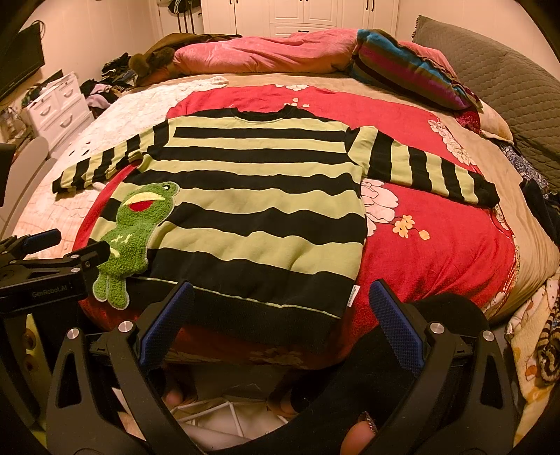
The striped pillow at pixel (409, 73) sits 560 millimetres from the camera.
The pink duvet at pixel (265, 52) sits 707 millimetres from the camera.
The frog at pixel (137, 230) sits 248 millimetres from the camera.
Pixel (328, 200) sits 285 millimetres from the camera.
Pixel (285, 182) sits 320 millimetres from the camera.
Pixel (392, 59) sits 549 millimetres from the camera.
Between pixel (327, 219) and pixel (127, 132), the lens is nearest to pixel (327, 219).
